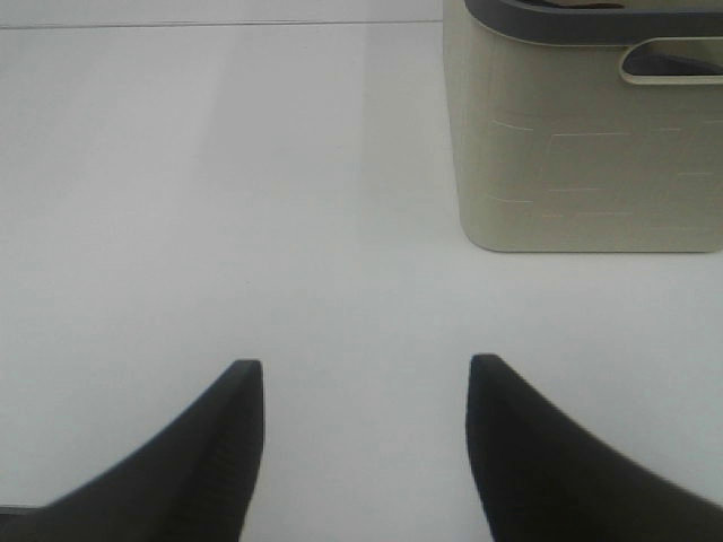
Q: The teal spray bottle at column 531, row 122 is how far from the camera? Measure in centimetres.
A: teal spray bottle not found
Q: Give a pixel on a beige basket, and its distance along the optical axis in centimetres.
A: column 588, row 136, 35.7 centimetres
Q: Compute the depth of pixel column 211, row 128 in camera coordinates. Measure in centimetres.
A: 56.9
